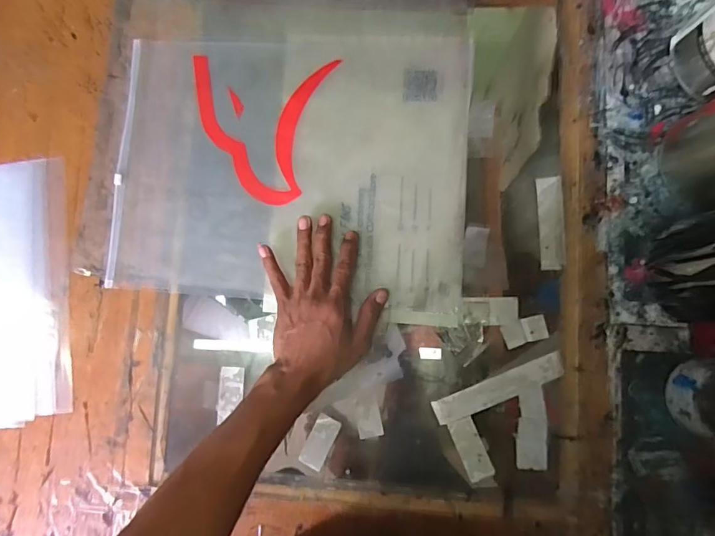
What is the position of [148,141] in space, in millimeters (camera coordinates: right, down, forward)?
(-244, -147, 524)

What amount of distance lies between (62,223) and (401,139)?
1.327ft

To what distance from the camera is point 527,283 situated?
2.341 feet

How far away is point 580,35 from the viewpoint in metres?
0.521

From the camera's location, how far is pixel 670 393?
0.478 meters

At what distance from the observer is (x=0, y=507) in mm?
486

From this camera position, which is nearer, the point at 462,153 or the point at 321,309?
the point at 321,309

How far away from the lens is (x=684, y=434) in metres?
0.478

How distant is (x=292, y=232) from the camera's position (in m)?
0.515

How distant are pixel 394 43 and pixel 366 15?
0.047 m

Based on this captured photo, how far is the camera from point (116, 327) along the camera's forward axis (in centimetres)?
50.9

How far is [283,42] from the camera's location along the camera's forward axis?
53.2cm

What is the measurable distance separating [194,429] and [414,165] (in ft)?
1.253

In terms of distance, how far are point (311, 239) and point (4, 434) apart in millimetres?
409

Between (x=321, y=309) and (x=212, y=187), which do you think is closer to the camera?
(x=321, y=309)

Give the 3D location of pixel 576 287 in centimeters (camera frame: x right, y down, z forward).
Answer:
(22.7, 2.0, 49.7)

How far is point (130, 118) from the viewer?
530 mm

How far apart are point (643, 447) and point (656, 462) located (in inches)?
0.71

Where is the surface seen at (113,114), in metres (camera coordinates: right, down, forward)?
(-0.291, -0.183, 0.532)

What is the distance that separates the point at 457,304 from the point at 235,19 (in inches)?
16.44
